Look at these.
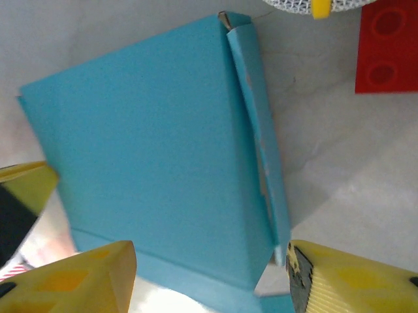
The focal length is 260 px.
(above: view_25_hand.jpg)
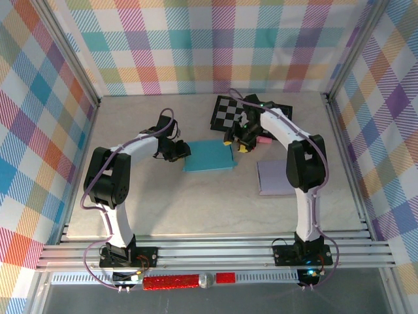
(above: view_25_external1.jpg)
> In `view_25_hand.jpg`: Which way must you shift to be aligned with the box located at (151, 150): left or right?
For alignment with the box located at (151, 150), the direction of travel is left.
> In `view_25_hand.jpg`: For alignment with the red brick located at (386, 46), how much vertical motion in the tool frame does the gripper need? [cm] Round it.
In the wrist view, the vertical jog that puts the tool tip in line with the red brick located at (386, 46) is 7 cm up.
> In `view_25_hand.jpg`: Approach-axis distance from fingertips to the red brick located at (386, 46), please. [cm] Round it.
The red brick located at (386, 46) lies ahead of the gripper tips, along the gripper axis, by 3 cm.
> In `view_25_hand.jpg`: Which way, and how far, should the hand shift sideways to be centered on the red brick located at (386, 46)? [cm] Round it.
The side-to-side move that centers the gripper on the red brick located at (386, 46) is 6 cm right.
